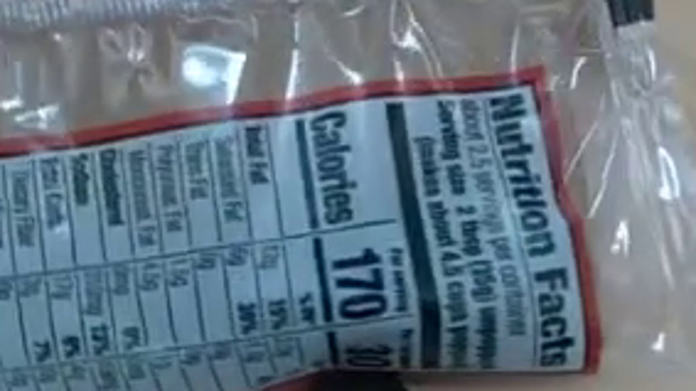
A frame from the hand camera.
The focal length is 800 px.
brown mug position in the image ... not found
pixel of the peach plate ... no peach plate visible
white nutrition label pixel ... <193, 293>
